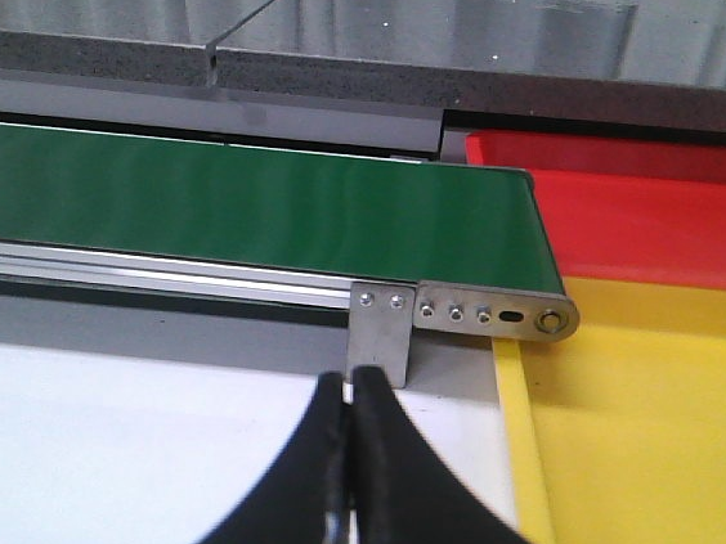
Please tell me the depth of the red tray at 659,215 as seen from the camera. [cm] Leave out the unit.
55
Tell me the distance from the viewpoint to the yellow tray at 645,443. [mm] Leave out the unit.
333
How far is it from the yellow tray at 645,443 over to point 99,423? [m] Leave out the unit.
0.28
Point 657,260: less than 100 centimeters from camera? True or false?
True.
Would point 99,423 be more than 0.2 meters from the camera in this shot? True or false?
True.
